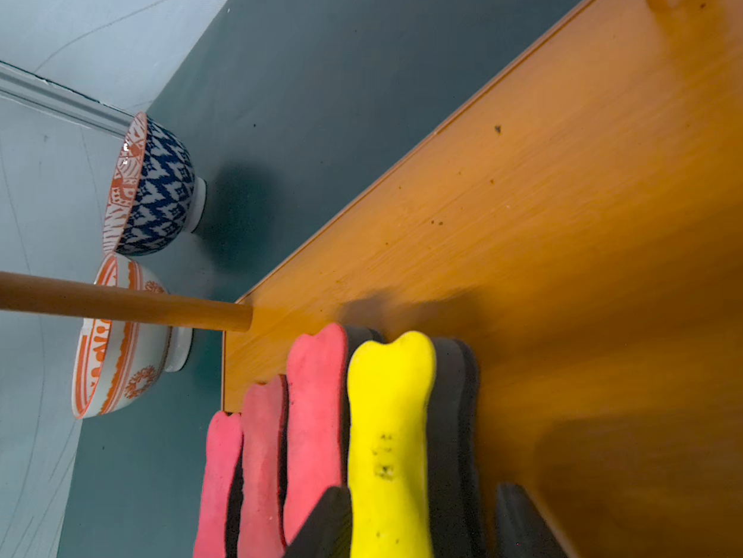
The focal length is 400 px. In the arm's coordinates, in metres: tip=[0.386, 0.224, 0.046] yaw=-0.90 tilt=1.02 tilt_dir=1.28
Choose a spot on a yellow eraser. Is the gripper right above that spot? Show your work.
Yellow eraser: at (395, 463)
Spot straight below the gripper: (431, 519)
Error right in the image ≈ -0.008 m
Error up in the image ≈ 0.012 m
Image right, in the arm's axes = (cos(yaw), sin(yaw)) = (cos(-0.90), sin(-0.90)) = (0.622, -0.783)
Image up, in the arm's axes = (-sin(yaw), cos(yaw)) = (0.783, 0.622)
Move = error right × image right + error up × image up = -0.008 × (0.622, -0.783) + 0.012 × (0.783, 0.622) = (0.004, 0.014) m
Target = tip + move = (0.386, 0.224) + (0.004, 0.014) = (0.390, 0.238) m
Distance to move = √(0.004² + 0.014²) = 0.015 m
Lined up (within 0.02 m)? 0.015 < 0.02, so yes
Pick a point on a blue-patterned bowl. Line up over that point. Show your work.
Blue-patterned bowl: at (153, 184)
Spot straight below the gripper: (431, 519)
Error right in the image ≈ -0.253 m
Error up in the image ≈ 0.182 m
Image right, in the arm's axes = (cos(yaw), sin(yaw)) = (cos(-0.90), sin(-0.90)) = (0.622, -0.783)
Image up, in the arm's axes = (-sin(yaw), cos(yaw)) = (0.783, 0.622)
Move = error right × image right + error up × image up = -0.253 × (0.622, -0.783) + 0.182 × (0.783, 0.622) = (-0.015, 0.311) m
Target = tip + move = (0.386, 0.224) + (-0.015, 0.311) = (0.371, 0.535) m
Distance to move = √((-0.015)² + 0.311²) = 0.311 m
Lined up to begin with (within 0.02 m)? 0.311 ≥ 0.02, so no
